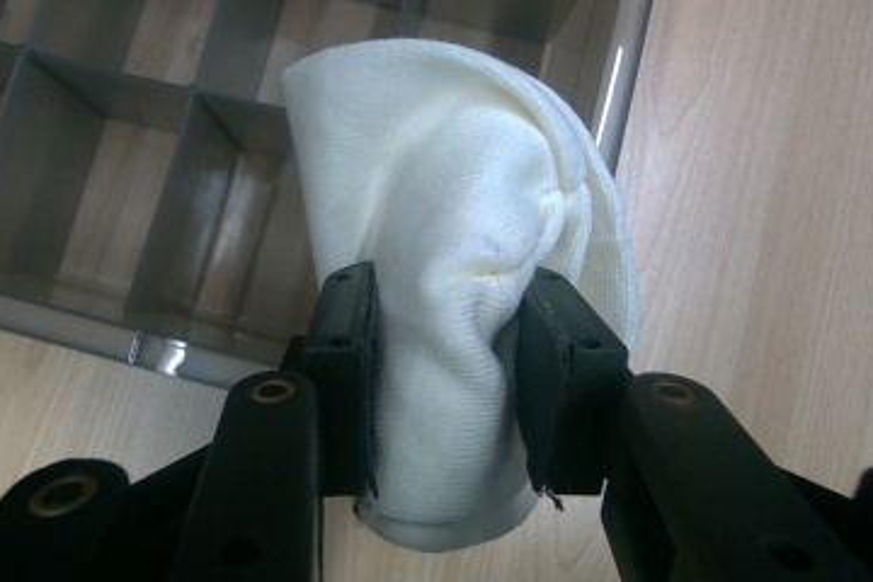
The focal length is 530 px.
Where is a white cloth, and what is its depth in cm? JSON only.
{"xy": [461, 192], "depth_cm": 9.0}
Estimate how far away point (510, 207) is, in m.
0.091
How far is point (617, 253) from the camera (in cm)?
10.2
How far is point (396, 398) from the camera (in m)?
0.091
